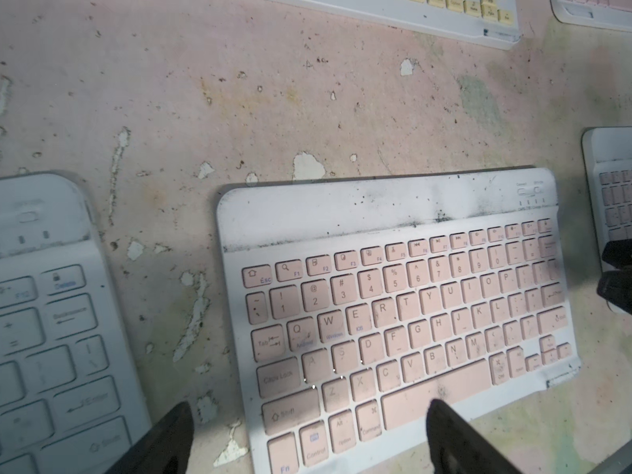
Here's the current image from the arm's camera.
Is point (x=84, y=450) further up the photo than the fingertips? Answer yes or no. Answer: no
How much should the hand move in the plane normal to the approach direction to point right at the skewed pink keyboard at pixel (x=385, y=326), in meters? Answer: right 0.043 meters, down 0.022 meters
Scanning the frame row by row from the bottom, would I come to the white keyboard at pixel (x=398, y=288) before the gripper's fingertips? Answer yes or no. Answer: no
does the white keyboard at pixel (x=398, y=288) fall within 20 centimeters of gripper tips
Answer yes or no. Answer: yes
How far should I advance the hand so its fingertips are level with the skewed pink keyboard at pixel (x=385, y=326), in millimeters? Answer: 57 millimeters
